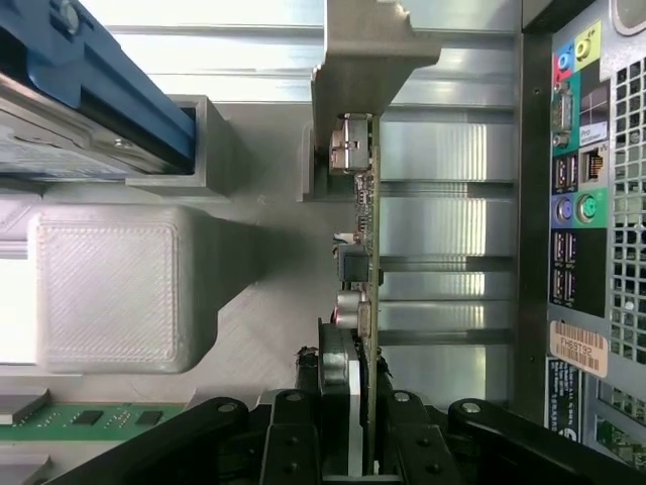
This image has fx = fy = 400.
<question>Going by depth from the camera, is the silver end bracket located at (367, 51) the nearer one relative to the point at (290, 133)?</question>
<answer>Yes</answer>
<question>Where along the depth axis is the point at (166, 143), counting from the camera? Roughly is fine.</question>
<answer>0.14 meters</answer>
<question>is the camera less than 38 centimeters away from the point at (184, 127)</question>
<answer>Yes</answer>
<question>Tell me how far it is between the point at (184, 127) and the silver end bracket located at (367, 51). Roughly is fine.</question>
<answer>0.10 meters</answer>
